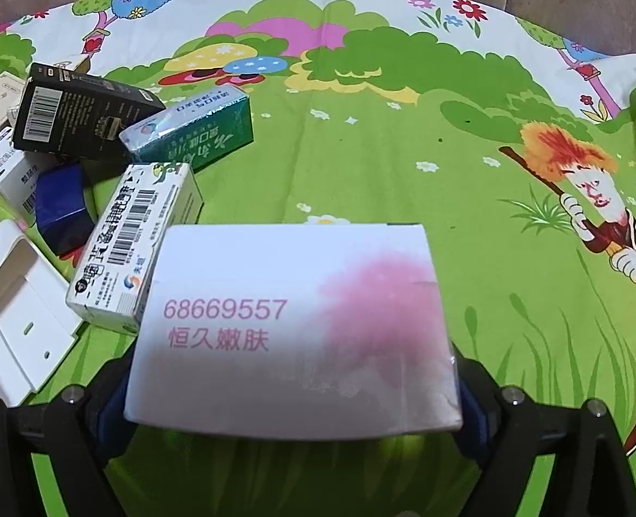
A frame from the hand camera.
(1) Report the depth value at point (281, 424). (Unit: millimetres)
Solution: 72mm
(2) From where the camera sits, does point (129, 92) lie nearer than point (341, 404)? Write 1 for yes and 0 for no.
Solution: 0
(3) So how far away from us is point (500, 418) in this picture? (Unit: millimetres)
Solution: 70mm
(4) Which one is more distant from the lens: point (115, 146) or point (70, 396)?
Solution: point (115, 146)
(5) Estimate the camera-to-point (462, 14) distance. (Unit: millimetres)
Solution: 277mm
